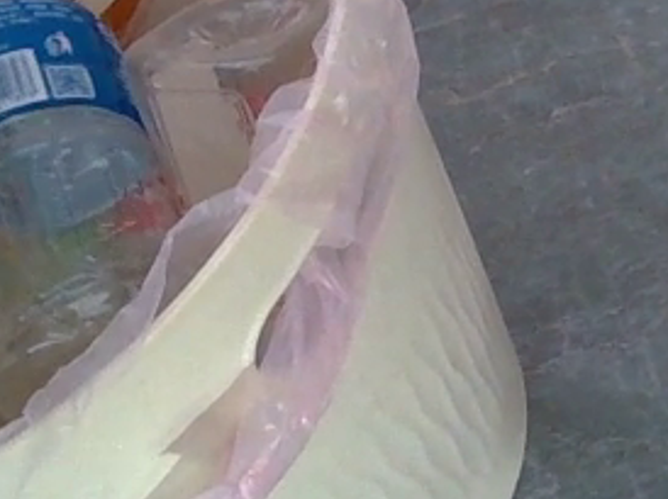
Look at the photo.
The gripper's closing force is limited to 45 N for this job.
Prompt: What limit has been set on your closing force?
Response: My closing force is limited to 45 N.

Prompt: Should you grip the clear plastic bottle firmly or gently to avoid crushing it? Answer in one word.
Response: Gently

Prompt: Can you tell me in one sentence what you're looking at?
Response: I see a pale bin lined with a thin pinkish plastic bag, holding a clear bottle with a blue label and other clear plastic items, on a grey streaked surface.

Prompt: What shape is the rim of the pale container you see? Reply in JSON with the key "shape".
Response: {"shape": "curved"}

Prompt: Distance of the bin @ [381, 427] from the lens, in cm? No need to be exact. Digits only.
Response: 30

